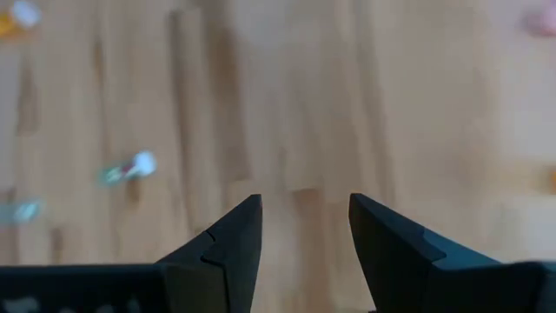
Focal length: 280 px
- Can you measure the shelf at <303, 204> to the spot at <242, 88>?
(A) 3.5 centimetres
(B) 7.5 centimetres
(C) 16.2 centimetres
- C
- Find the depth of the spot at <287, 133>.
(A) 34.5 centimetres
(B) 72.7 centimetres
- A
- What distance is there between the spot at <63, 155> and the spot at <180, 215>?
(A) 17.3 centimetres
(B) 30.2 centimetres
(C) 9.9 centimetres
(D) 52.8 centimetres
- A
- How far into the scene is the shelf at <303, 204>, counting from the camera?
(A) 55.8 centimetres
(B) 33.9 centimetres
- B
